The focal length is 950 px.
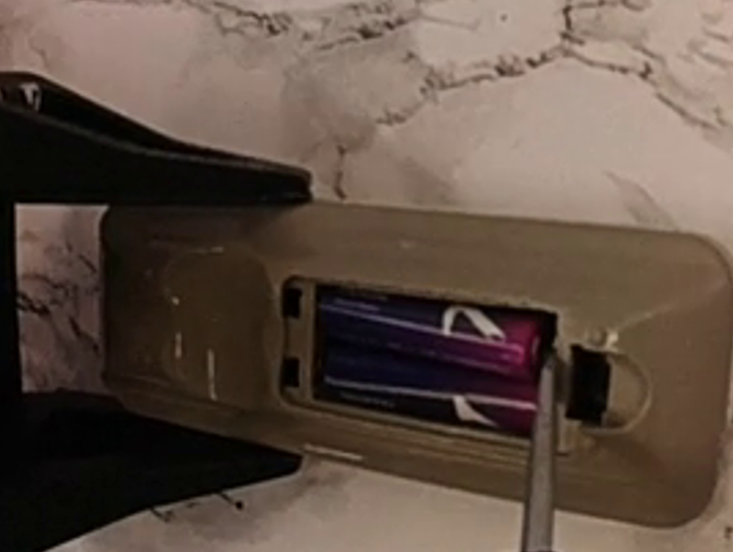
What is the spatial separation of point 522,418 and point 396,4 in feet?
0.381

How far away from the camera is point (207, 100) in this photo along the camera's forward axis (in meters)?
0.247

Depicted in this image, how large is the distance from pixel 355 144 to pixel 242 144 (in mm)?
34

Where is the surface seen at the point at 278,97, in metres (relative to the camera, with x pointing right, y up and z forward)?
(-0.022, 0.044, 0.233)

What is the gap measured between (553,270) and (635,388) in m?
0.023

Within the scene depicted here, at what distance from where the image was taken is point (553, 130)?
19.2 cm

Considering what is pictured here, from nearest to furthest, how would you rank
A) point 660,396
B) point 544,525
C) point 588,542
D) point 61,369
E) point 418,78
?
point 544,525 → point 660,396 → point 588,542 → point 418,78 → point 61,369

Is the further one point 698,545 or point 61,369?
point 61,369

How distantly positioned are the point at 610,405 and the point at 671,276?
2.2 centimetres

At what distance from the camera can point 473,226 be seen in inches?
6.18

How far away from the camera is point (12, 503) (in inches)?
6.62

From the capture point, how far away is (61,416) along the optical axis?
0.648 ft

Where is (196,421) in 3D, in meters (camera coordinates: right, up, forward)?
(-0.035, -0.029, 0.188)

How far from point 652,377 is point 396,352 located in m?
0.044

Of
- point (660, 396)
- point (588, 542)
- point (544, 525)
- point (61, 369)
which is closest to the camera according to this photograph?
point (544, 525)

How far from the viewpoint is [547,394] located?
0.465 ft

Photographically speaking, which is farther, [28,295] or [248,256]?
[28,295]

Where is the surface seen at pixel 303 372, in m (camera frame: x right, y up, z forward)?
(-0.011, -0.017, 0.171)

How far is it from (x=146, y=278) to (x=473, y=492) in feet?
0.253

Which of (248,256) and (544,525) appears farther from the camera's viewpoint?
(248,256)

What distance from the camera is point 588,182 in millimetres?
184

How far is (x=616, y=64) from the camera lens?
0.189 metres

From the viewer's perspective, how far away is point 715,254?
140mm
